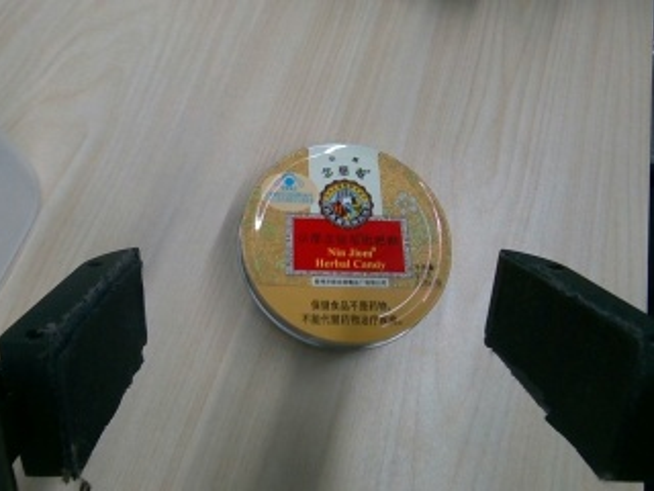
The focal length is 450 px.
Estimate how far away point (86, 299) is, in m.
0.075
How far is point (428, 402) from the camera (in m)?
0.153
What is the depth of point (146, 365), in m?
0.150
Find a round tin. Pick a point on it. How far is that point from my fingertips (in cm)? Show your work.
Where the fingertips would meet: at (315, 275), depth ≈ 11.4 cm
Round tin: at (346, 230), depth ≈ 14.7 cm
Forward = object depth − fingertip depth = 14.7 − 11.4 = 3.3 cm
Right of the fingertips ≈ 1.3 cm
Down from the fingertips ≈ -1.3 cm
Distance = √(forward² + right² + down²) = √(3.3² + 1.3² + (-1.3)²) = 3.8 cm
